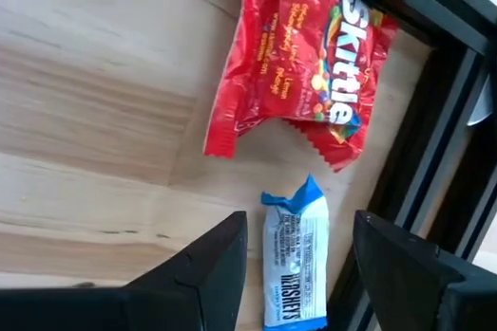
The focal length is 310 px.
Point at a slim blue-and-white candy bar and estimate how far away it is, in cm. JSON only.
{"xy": [293, 261], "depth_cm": 13.7}
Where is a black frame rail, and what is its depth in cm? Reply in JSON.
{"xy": [422, 142], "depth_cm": 14.6}
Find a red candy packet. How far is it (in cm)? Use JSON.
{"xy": [297, 70], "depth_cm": 11.0}
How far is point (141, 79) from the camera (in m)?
0.109
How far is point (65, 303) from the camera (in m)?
0.035
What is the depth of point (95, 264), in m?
0.120
